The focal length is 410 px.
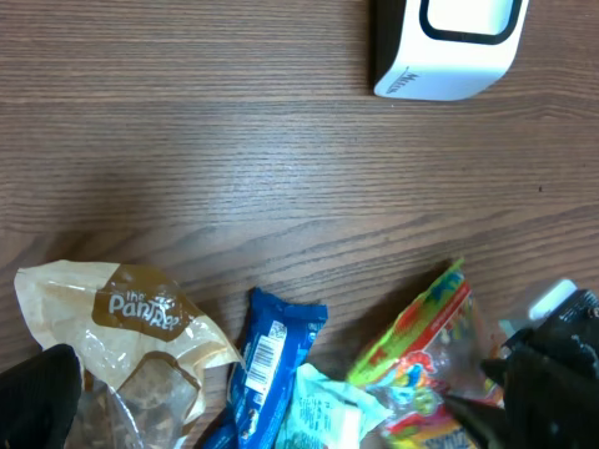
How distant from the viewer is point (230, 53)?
29.9 cm

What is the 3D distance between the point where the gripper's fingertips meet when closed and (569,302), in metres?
0.194

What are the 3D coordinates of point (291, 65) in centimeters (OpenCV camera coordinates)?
(-0.6, -12.2, 31.0)

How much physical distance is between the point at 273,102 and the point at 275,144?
31 millimetres

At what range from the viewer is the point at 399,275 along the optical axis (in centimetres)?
33.7

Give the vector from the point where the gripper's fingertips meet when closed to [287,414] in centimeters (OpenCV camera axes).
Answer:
(-0.5, 10.3, 19.6)

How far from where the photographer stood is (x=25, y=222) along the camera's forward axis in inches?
10.65

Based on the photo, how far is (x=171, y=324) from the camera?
256mm

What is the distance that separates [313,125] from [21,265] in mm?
232

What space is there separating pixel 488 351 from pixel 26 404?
1.084ft

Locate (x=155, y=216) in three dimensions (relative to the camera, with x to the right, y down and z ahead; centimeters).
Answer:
(-10.4, -0.6, 29.0)

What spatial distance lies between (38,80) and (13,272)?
13.3 cm

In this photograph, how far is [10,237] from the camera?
0.269 m

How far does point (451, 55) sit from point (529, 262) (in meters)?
0.203

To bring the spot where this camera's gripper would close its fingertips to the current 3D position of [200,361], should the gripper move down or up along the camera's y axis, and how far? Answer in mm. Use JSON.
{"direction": "down", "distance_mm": 60}

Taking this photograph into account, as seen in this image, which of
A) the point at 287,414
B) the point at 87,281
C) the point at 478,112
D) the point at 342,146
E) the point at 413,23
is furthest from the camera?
the point at 478,112

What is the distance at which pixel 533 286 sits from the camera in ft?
1.206

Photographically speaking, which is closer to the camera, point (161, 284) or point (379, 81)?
point (161, 284)

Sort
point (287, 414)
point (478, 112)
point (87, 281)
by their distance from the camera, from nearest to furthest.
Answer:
point (87, 281) < point (287, 414) < point (478, 112)

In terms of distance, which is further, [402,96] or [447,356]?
[402,96]

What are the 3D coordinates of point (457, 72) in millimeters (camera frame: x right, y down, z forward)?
(110, -106, 285)

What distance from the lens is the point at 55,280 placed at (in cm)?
21.5

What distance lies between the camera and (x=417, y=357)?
292 millimetres

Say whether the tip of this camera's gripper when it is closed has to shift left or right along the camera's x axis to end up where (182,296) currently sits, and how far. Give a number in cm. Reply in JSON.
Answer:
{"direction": "left", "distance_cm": 7.2}

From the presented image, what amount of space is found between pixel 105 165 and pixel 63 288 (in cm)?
9.9

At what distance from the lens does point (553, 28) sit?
36.4cm
